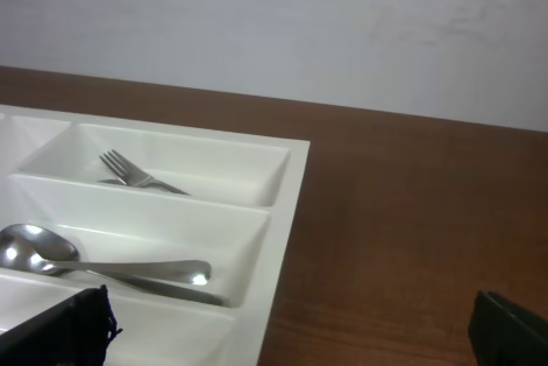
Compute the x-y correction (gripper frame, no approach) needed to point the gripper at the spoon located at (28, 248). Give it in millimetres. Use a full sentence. In the gripper's own frame, pointing the fingers straight at the spoon located at (28, 248) calls for a shift of 212 mm left and 114 mm down.
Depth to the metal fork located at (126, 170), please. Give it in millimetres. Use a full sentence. From the lens, the metal fork located at (126, 170) is about 429 mm away.
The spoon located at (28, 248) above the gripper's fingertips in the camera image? Yes.
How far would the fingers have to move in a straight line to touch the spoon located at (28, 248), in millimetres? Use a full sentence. The distance from the fingertips to the spoon located at (28, 248) is 298 mm.
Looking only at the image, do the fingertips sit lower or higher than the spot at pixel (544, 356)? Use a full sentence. In the image, the fingertips appear higher than the spot at pixel (544, 356).
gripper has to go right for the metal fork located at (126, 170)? no
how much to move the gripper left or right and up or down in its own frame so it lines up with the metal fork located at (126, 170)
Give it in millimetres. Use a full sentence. In the gripper frame, pointing the fingers straight at the metal fork located at (126, 170) calls for a shift of 186 mm left and 108 mm down.
